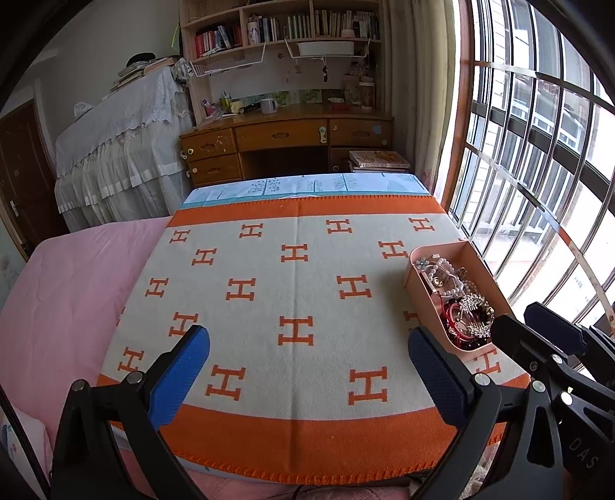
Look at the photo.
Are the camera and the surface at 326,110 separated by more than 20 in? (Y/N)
Y.
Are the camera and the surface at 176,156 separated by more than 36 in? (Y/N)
Y.
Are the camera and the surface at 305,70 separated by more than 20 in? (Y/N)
Y.
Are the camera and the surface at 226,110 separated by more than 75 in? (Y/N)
N.
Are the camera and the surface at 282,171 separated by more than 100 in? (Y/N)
N.
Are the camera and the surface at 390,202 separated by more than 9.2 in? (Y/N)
Y.
